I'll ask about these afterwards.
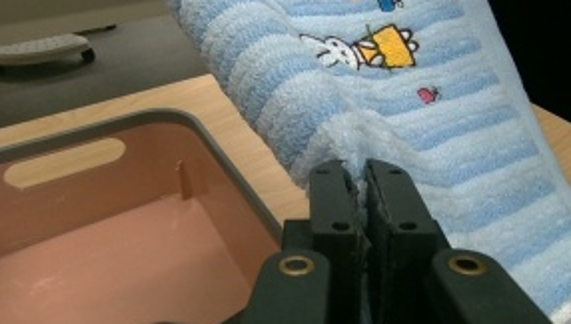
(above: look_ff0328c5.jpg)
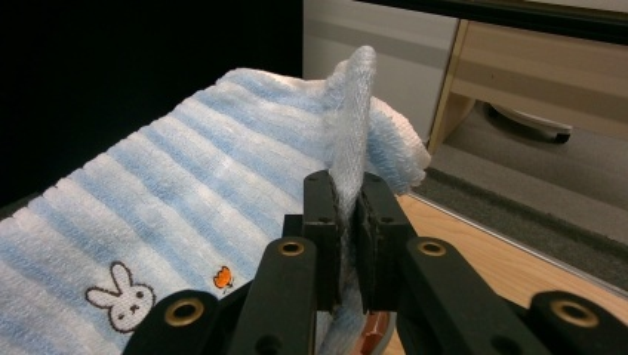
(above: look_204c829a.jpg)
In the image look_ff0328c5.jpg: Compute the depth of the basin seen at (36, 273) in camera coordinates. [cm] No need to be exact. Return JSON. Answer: {"value_cm": 33}
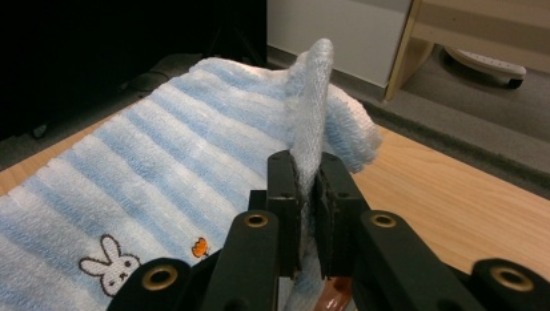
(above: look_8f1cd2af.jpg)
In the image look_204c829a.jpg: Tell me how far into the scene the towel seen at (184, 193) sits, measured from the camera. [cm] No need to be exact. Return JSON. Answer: {"value_cm": 15}
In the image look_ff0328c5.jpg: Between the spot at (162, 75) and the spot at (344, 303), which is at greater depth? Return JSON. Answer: {"value": "spot at (162, 75)"}
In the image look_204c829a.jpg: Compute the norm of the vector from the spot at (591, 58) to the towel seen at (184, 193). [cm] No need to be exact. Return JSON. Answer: {"value_cm": 126}
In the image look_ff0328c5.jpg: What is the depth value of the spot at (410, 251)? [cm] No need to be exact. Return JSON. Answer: {"value_cm": 8}
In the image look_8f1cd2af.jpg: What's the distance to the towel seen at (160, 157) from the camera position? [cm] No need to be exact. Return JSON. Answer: {"value_cm": 16}
